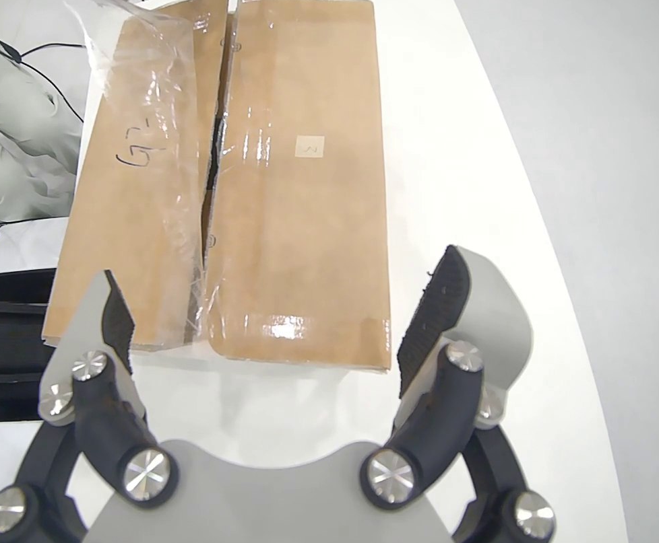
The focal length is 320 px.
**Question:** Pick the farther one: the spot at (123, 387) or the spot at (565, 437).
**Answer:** The spot at (565, 437).

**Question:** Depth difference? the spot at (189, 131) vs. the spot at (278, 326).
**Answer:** About 3.5 cm.

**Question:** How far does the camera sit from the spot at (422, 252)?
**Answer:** About 37.9 cm.

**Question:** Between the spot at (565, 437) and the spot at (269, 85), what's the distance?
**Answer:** About 43.4 cm.

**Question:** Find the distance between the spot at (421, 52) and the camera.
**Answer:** About 44.2 cm.

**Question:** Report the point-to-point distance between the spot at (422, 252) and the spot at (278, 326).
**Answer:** About 23.4 cm.

